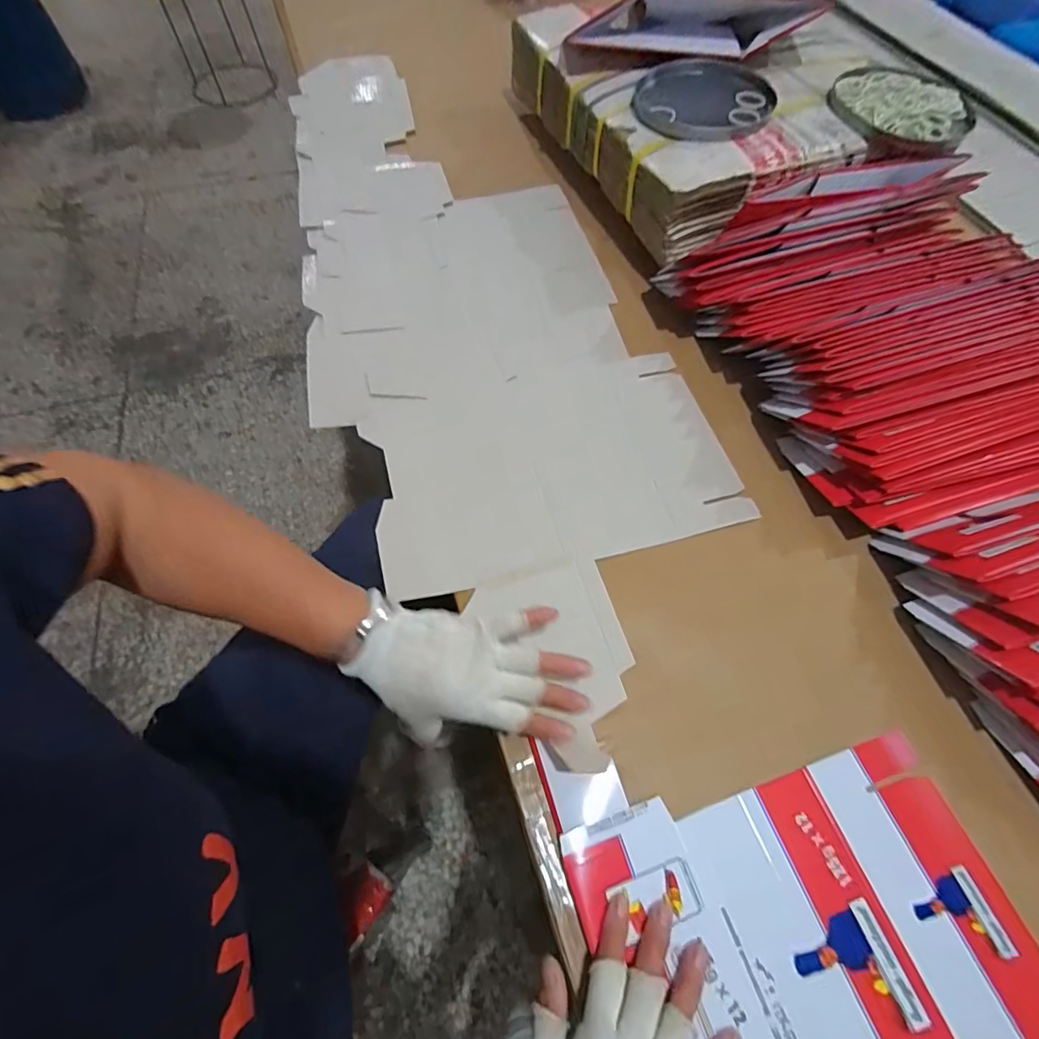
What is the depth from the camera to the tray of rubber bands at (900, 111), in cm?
64.3
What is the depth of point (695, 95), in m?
0.642
